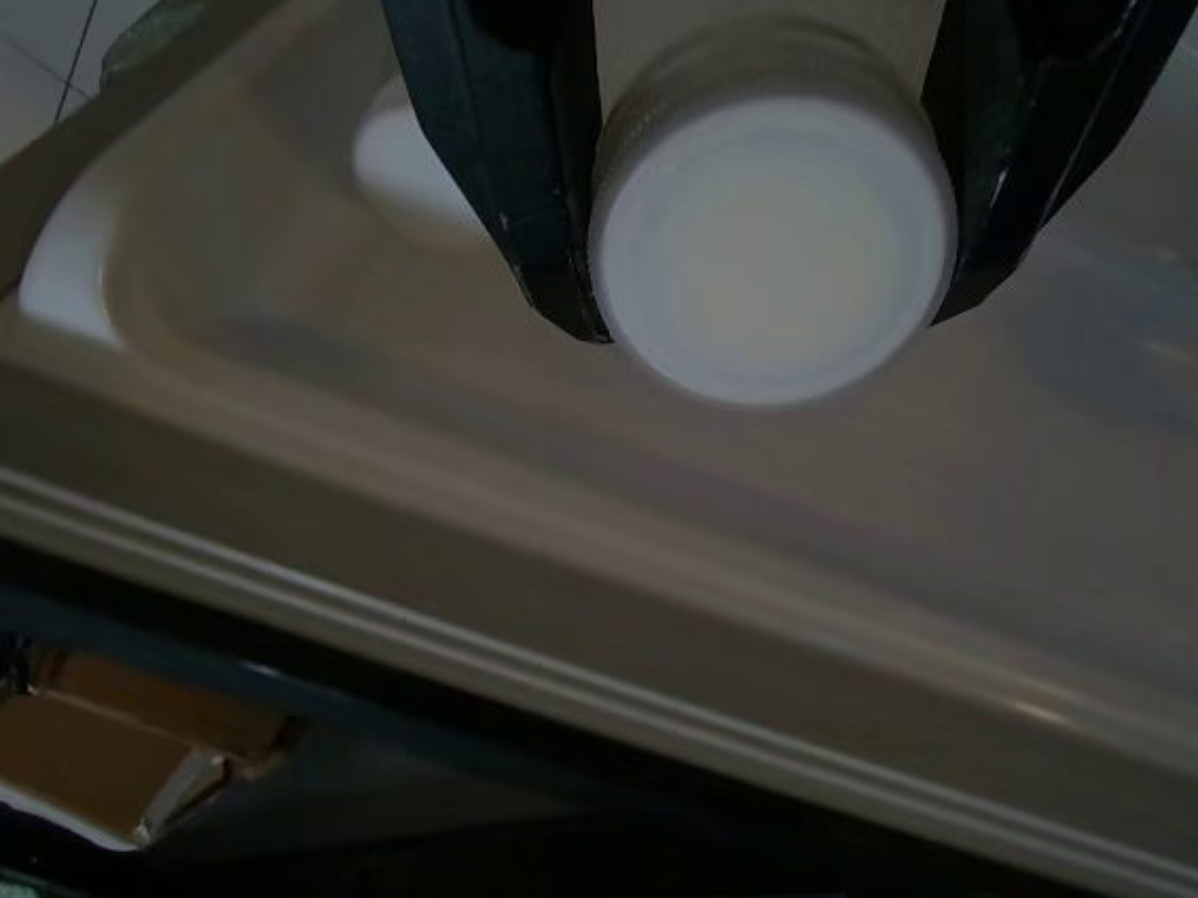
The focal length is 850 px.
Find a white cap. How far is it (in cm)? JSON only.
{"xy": [767, 242], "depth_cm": 7.9}
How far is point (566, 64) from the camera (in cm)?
7.2
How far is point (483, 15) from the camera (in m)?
0.065
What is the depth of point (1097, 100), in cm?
7.0
